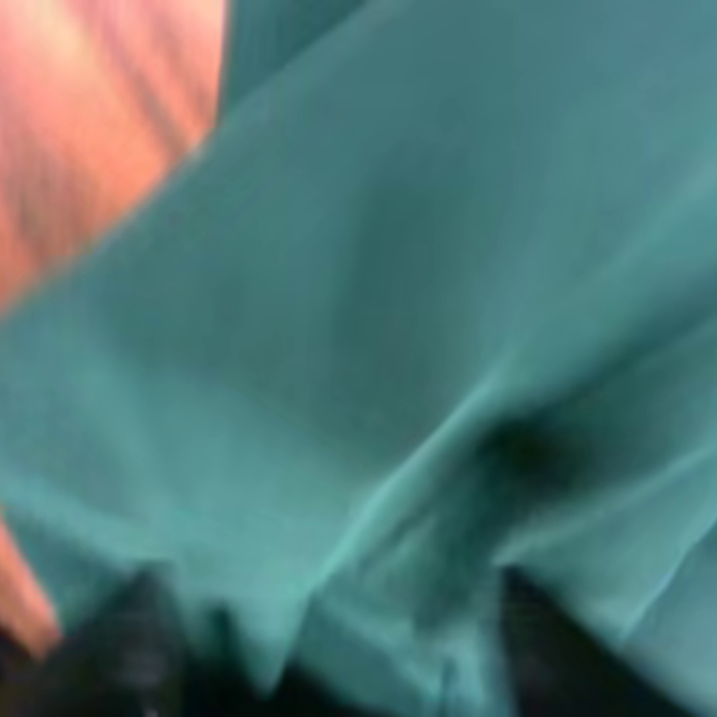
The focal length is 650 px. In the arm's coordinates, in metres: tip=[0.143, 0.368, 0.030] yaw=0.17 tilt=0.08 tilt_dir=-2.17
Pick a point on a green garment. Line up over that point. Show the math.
Green garment: at (532, 311)
Spot straight below the gripper: (349, 483)
Gap right in the image ≈ 0.028 m
Gap up in the image ≈ 0.034 m
Image right, in the arm's axes = (cos(yaw), sin(yaw)) = (cos(0.17), sin(0.17)) = (0.986, 0.169)
Image up, in the arm's axes = (-sin(yaw), cos(yaw)) = (-0.169, 0.986)
Move = gap right * image right + gap up * image up = 0.028 * (0.986, 0.169) + 0.034 * (-0.169, 0.986) = (0.022, 0.038) m
New position = tip + move = (0.143, 0.368) + (0.022, 0.038) = (0.165, 0.406) m
Length of the move = sqrt(0.022^2 + 0.038^2) = 0.044 m
Lined up before moving (within 0.02 m)? 0.044 >= 0.02, so no
